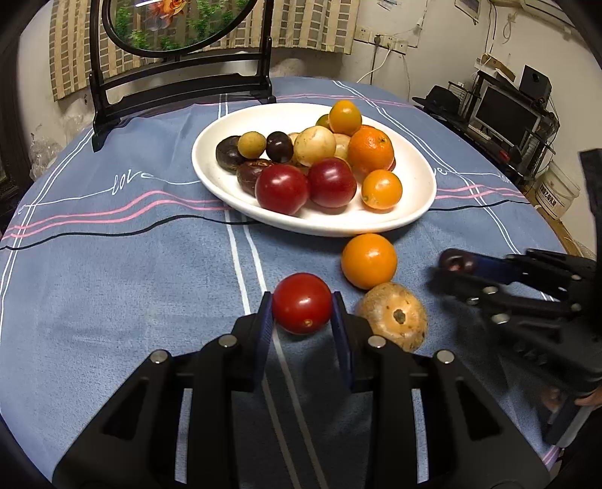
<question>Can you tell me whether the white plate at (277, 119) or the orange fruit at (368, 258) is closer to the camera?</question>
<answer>orange fruit</answer>
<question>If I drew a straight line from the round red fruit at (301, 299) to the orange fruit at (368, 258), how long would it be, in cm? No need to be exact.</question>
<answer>5</answer>
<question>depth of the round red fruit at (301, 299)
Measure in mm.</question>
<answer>104</answer>
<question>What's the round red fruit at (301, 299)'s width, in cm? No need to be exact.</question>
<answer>3</answer>
